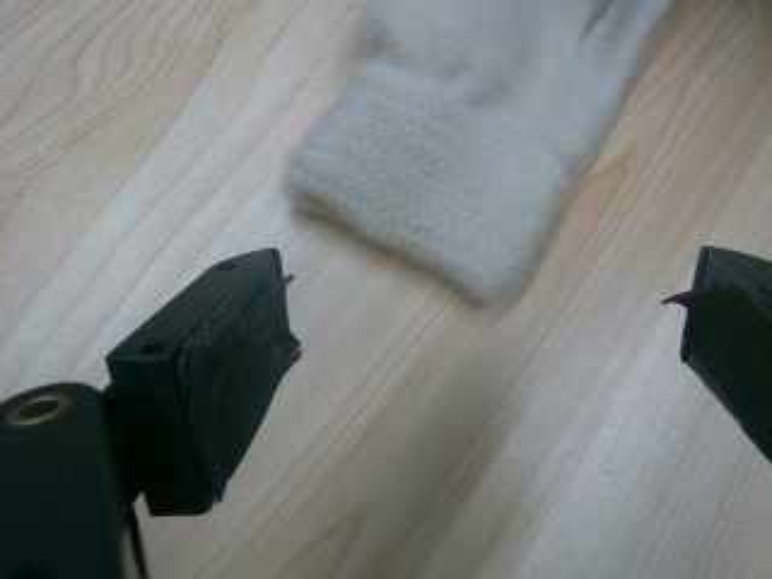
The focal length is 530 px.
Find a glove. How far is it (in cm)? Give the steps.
Pixel: (440, 160)
Opposite edges: (370, 49), (591, 159)
Size in the image = sqrt((591 - 370)**2 + (159 - 49)**2) = 247 px
Real size ~ 8.2 cm
Depth = focal length * real size / size in the image = 530 * 8.2 / 247 = 17.6 cm
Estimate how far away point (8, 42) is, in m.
0.168
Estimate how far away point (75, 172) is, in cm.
15.7
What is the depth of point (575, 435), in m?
0.152
